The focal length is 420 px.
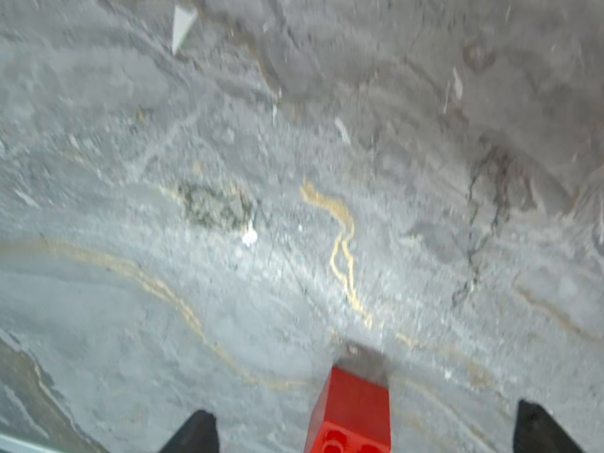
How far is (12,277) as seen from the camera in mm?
241

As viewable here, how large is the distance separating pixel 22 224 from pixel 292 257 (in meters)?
0.13

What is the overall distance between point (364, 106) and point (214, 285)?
4.34 inches

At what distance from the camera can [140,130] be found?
0.685ft

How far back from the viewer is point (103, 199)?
0.725ft

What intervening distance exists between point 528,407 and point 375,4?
0.506 feet

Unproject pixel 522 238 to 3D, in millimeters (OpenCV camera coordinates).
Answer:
(104, 5, 185)

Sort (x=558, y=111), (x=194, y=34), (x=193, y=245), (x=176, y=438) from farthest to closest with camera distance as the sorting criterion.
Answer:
(x=193, y=245) > (x=194, y=34) > (x=558, y=111) > (x=176, y=438)

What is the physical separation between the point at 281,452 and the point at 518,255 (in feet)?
0.51

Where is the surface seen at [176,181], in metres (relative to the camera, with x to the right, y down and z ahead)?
(-0.057, -0.021, 0.211)

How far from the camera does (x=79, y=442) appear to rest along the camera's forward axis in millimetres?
259

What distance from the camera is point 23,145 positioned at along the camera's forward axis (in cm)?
22.2

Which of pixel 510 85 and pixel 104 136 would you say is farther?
pixel 104 136

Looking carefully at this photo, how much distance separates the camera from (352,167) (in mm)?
193

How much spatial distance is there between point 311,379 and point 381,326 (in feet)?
0.15

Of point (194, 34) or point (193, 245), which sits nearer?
point (194, 34)

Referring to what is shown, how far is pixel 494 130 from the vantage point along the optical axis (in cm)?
17.6

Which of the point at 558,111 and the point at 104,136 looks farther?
the point at 104,136

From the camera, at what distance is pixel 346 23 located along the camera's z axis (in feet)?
0.59

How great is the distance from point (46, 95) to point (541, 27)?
0.741 feet

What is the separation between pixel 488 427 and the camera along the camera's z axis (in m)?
0.21

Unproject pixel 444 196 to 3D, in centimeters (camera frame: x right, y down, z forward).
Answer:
(6.7, -1.3, 18.8)

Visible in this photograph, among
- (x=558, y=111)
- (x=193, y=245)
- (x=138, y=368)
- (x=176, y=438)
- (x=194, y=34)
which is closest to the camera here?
(x=176, y=438)
